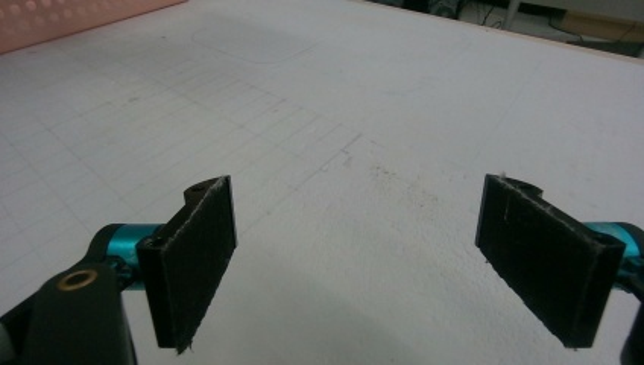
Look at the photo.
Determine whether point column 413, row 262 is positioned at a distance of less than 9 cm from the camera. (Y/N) N
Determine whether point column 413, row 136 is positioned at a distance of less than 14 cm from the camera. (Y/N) N
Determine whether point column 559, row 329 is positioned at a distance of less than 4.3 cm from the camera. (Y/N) N
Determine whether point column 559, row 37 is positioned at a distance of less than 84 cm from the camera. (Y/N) N
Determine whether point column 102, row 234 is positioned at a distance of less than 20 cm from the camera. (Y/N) Y
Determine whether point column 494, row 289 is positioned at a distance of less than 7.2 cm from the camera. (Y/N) N
